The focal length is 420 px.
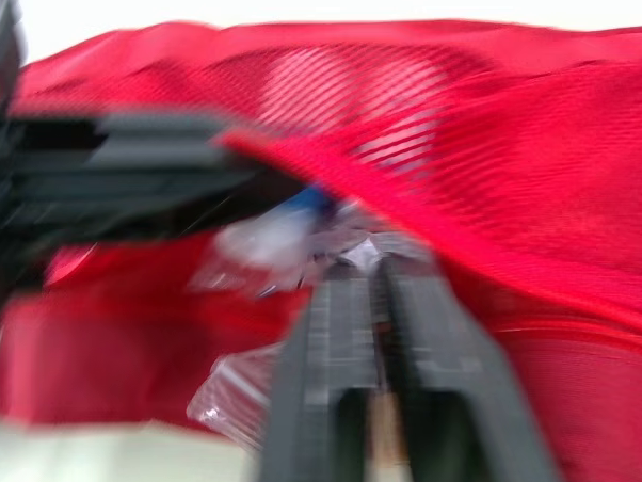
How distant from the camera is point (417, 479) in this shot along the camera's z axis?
0.212 ft

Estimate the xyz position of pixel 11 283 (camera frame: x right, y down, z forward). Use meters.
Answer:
(-0.072, 0.010, 0.095)

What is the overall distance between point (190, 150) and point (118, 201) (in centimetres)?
1.9

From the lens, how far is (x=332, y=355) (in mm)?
60

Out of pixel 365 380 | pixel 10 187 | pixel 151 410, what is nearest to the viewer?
pixel 365 380

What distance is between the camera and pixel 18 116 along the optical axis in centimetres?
9.2

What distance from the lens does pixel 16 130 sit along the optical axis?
0.092 meters

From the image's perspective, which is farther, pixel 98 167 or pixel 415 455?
pixel 98 167

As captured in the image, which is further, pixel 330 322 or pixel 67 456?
pixel 67 456

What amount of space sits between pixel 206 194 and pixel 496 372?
0.067 metres

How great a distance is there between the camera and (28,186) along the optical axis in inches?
3.51

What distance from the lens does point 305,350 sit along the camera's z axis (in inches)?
2.44

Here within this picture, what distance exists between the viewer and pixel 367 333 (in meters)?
0.064

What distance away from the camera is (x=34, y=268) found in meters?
0.101

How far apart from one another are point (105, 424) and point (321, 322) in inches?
4.71

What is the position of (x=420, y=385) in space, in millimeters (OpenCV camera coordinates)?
(14, 20, 58)

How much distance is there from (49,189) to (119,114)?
0.073 ft
